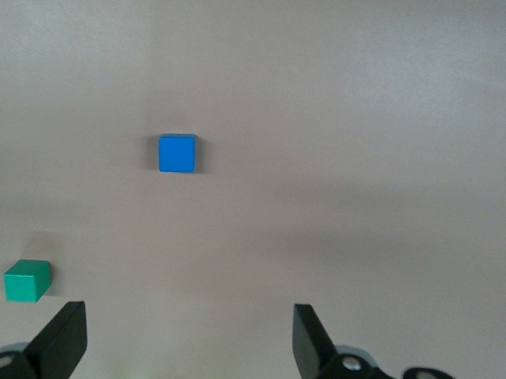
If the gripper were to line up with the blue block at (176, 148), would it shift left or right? left
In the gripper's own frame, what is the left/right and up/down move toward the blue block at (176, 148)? 4.2 centimeters to the left; 7.1 centimeters up
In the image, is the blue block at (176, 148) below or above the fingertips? above
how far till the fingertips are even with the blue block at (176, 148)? 34.2 centimeters
